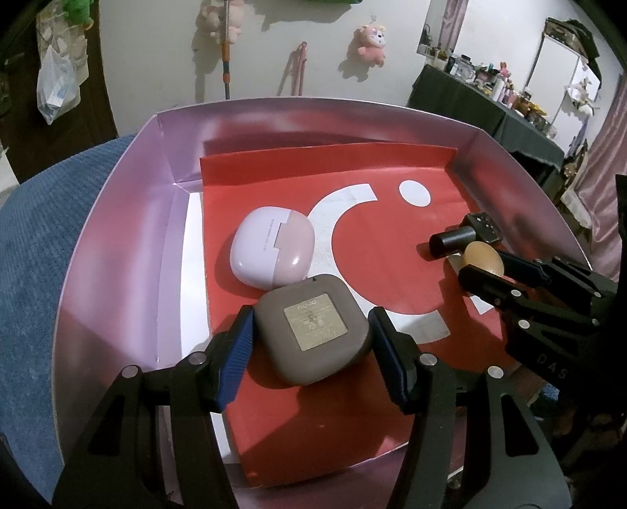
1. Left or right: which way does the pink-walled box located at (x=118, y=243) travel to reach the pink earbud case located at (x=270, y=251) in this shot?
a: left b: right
b
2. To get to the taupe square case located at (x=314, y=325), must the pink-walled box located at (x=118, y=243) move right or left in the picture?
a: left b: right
b
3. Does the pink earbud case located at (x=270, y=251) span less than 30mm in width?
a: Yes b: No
b
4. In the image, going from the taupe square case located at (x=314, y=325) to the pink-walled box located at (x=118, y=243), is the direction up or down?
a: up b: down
a
